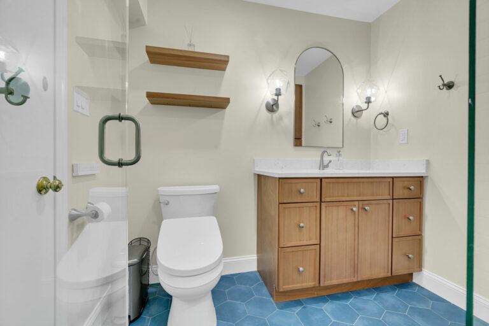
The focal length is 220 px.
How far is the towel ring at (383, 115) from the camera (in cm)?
208.7
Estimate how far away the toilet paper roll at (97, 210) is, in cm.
92.2
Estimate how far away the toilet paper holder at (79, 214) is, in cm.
87.1
